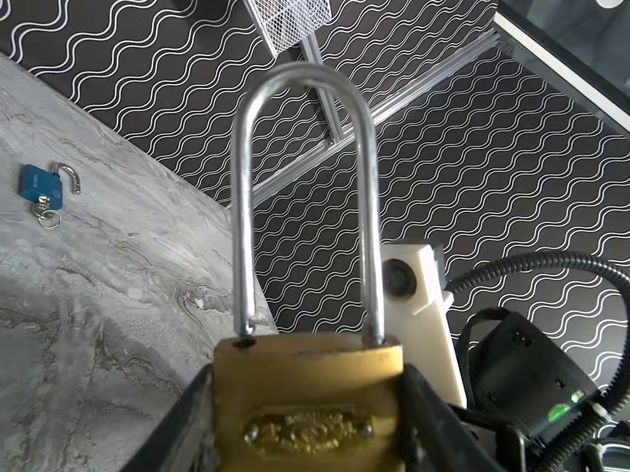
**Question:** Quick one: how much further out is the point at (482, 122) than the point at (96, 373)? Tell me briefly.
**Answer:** Looks like 19.7 in.

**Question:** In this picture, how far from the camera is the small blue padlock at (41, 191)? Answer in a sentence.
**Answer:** The small blue padlock at (41, 191) sits about 11.7 in away.

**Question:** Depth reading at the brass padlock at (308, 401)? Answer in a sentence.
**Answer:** That's 3.3 in.

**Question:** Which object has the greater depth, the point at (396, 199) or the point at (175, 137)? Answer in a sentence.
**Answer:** It would be the point at (396, 199).

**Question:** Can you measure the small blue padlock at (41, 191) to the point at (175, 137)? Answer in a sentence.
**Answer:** It's about 14.3 in.

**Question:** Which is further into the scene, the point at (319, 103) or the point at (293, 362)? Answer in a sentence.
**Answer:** The point at (319, 103) is further.

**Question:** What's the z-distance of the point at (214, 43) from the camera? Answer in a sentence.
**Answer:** The point at (214, 43) sits about 20.1 in away.

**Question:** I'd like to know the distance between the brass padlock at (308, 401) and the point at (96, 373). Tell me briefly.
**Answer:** Roughly 11.4 in.

